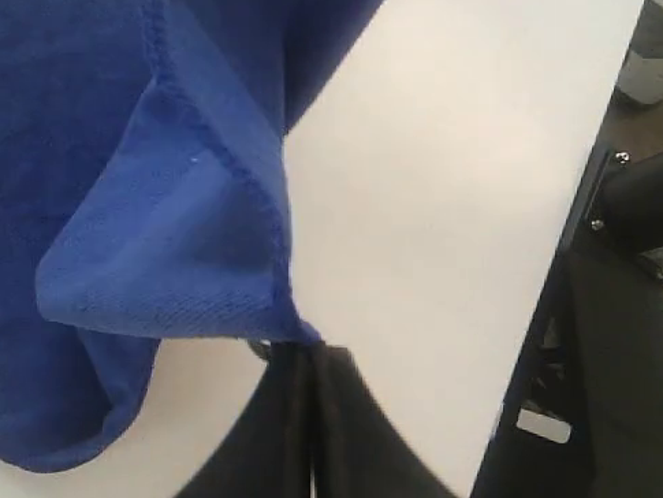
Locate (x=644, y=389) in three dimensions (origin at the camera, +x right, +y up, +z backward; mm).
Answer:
(258, -115, -580)

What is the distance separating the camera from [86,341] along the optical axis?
1.234 feet

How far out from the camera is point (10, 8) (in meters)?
0.40

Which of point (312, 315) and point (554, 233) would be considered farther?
point (554, 233)

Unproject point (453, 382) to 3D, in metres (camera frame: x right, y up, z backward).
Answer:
(0.083, -0.091, -0.474)

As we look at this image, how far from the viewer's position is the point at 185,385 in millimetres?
401

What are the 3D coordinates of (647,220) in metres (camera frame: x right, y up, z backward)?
(0.239, 0.022, -0.526)

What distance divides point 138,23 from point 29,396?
238mm

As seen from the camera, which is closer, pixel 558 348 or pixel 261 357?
pixel 261 357

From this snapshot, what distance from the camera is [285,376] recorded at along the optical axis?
10.2 centimetres

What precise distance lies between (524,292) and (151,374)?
0.926 ft

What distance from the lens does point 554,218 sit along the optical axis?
1.800 feet

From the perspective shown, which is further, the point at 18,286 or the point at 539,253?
the point at 539,253

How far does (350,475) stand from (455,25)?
542 millimetres

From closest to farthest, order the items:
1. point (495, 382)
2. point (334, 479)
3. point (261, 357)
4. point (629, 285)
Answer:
point (334, 479)
point (261, 357)
point (495, 382)
point (629, 285)

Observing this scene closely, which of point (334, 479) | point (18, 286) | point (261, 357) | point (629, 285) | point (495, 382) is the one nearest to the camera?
point (334, 479)

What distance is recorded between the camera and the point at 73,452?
1.194 ft

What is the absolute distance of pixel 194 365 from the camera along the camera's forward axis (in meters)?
0.41

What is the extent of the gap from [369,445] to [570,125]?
1.814ft

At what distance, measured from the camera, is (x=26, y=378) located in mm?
362

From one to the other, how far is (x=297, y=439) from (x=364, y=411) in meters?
0.01

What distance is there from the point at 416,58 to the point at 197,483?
0.51 meters

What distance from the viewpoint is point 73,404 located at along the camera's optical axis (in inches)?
14.50
